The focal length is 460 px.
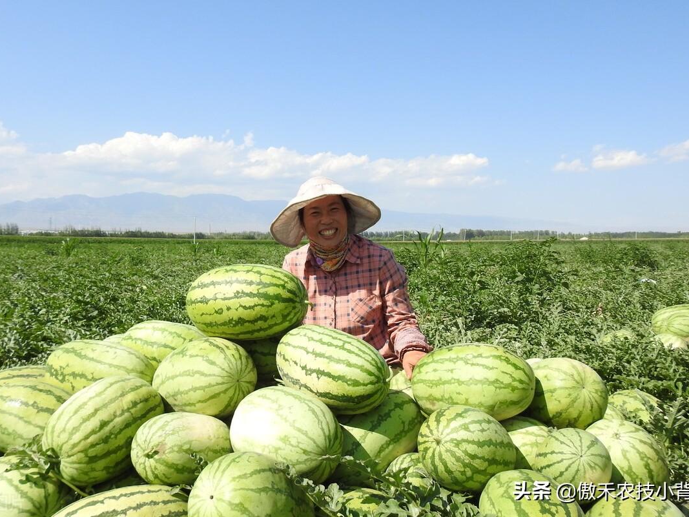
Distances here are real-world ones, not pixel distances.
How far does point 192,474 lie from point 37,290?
851 centimetres

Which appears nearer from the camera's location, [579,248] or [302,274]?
[302,274]

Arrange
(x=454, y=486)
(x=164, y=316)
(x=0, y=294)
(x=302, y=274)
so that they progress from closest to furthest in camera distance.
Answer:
(x=454, y=486) < (x=302, y=274) < (x=164, y=316) < (x=0, y=294)

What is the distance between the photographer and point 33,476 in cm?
181

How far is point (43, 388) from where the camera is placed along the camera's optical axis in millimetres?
2211

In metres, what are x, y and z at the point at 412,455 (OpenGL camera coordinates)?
(0.31, -0.90, -2.09)

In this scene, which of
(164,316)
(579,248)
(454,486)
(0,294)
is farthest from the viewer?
(579,248)

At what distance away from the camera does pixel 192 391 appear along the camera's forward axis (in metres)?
2.06

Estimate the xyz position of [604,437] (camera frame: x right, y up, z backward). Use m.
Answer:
(1.25, -0.86, -2.21)

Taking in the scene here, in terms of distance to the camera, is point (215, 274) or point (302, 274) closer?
point (215, 274)

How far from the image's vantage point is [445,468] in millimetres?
1903

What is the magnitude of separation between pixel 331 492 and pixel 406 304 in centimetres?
212

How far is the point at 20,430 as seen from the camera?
2040mm

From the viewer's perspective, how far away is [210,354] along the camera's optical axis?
7.05ft

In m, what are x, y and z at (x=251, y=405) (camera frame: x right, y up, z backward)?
(-0.40, -0.63, -1.97)

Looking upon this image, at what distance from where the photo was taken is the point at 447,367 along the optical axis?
2.31 meters

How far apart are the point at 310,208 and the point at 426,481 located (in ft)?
7.22

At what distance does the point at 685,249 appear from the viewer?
25062mm

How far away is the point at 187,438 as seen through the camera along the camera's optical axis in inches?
73.3

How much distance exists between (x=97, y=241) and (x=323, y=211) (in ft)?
187

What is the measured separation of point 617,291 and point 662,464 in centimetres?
771

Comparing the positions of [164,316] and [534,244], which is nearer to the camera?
[164,316]

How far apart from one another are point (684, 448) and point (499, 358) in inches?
54.0
